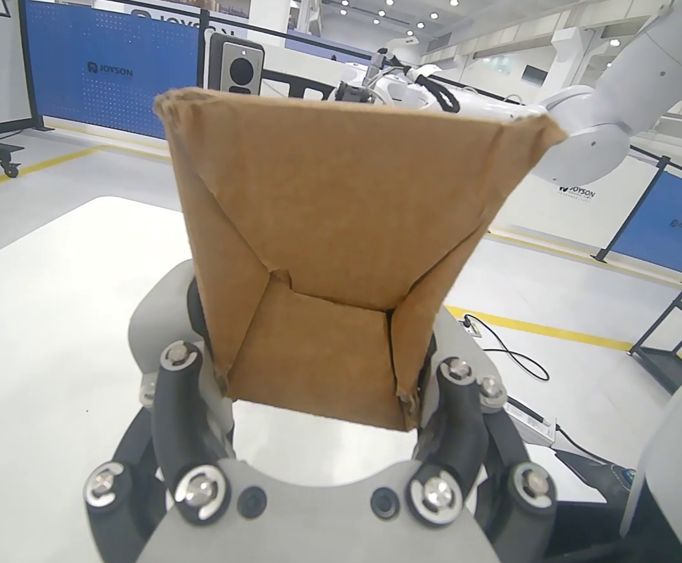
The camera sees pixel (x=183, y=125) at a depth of 2.5 inches.
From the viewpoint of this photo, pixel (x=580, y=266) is 116.3 inches away.
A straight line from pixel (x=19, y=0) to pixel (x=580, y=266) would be 207.6 inches long.
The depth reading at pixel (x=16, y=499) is 6.6 inches.
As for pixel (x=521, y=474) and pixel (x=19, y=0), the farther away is pixel (x=19, y=0).
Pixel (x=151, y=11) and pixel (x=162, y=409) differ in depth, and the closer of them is pixel (x=162, y=409).
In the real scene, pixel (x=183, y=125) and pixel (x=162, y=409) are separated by 2.6 inches, point to point.
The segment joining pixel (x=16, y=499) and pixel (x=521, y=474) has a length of 11.2 inches.
